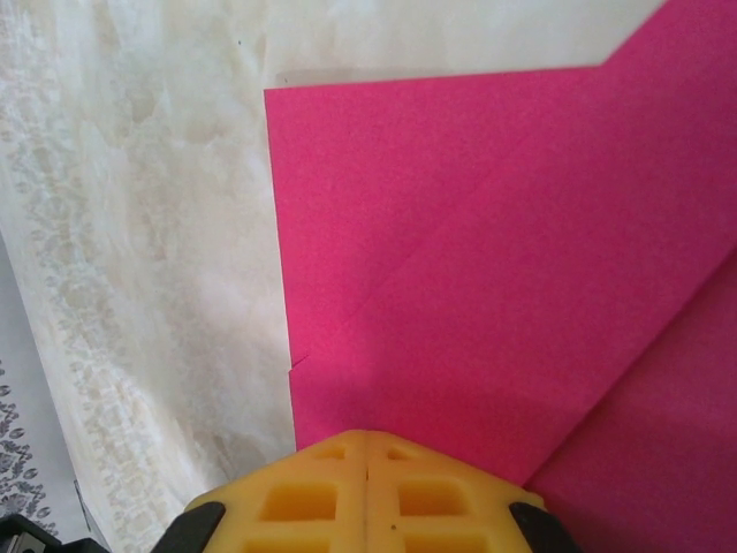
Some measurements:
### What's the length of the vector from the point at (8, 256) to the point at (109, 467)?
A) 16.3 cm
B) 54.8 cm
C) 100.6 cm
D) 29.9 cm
D

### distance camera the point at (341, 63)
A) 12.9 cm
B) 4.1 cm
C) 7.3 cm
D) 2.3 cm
C

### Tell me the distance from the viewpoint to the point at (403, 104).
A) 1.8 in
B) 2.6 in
B

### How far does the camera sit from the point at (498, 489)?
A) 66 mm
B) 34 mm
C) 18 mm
A

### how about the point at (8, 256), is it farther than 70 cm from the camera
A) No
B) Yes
A

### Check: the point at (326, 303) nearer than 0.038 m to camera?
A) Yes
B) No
B

